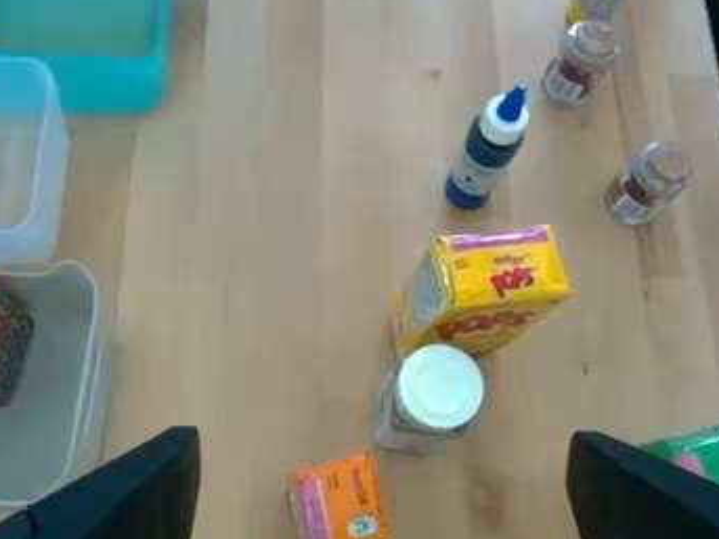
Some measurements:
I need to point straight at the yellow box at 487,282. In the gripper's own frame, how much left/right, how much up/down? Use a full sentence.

The sideways and vertical offset from the gripper's axis to the yellow box at 487,282 is 77mm to the right and 36mm down.

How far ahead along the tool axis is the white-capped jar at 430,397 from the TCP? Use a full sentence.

The approach-axis offset between the TCP and the white-capped jar at 430,397 is 223mm.

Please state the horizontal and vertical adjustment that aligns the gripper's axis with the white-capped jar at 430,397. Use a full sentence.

In the gripper's frame, pointing the fingers straight at the white-capped jar at 430,397 calls for a shift of 47mm to the right and 92mm down.

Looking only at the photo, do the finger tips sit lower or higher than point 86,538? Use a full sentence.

The finger tips are higher in the photo.

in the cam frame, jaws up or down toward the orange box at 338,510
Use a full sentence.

To be aimed dead at the orange box at 338,510, I should move in my camera view down.

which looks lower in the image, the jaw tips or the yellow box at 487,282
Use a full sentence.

In the image, the jaw tips appear lower than the yellow box at 487,282.

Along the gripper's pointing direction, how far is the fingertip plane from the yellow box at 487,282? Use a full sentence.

Measured along the approach axis, the fingertips are short of the yellow box at 487,282 by 246mm.

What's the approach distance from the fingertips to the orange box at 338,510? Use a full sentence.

Ignoring sideways offset, the orange box at 338,510 is ahead of the fingertips along the approach axis by 172mm.

